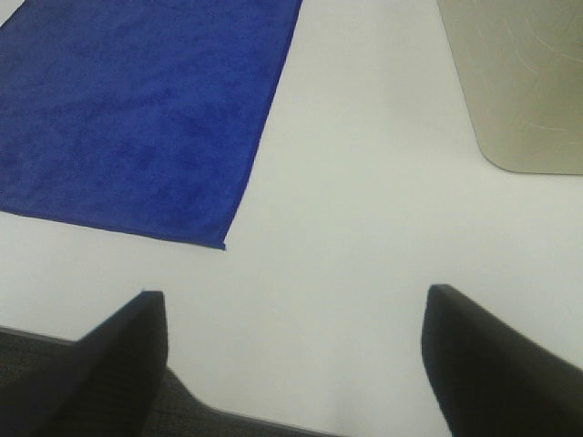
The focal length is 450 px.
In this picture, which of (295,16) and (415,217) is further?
(295,16)

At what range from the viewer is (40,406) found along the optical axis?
69 millimetres

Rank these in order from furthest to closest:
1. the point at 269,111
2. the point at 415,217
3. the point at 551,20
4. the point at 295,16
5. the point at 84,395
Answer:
the point at 295,16 > the point at 269,111 > the point at 415,217 > the point at 551,20 > the point at 84,395

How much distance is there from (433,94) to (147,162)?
298 mm

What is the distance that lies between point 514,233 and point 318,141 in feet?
0.626

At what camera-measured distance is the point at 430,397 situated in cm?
31.4

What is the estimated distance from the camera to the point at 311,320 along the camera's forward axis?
1.124 feet

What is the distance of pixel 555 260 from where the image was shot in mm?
373

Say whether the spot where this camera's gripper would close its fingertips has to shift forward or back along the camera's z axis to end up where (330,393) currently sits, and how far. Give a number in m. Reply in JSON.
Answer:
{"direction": "forward", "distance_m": 0.194}

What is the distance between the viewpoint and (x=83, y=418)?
0.247ft

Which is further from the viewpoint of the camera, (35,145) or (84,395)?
(35,145)

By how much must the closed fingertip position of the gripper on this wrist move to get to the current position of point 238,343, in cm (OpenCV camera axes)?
(-3.9, 7.1, 21.2)

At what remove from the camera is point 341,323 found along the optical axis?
1.120ft

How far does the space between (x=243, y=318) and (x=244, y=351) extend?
0.025m

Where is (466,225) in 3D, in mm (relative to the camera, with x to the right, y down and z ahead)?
(150, 19, 391)

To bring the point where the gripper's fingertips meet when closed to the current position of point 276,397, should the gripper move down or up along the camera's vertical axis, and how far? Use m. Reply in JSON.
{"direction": "down", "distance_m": 0.101}

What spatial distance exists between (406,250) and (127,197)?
245 millimetres

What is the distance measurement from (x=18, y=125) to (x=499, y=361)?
1.583 feet

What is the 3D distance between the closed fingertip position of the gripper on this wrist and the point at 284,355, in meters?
0.222

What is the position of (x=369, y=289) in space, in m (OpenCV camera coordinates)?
(0.061, 0.068, 0.357)

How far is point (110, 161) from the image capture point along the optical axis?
16.65 inches

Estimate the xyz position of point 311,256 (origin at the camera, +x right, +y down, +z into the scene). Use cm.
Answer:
(1.7, 4.4, 37.2)

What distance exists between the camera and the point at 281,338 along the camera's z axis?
335mm

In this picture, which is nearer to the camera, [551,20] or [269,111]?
[551,20]

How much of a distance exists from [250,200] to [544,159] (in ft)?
0.857

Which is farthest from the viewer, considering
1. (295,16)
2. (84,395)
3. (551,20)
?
(295,16)

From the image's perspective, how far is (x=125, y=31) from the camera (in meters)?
0.529
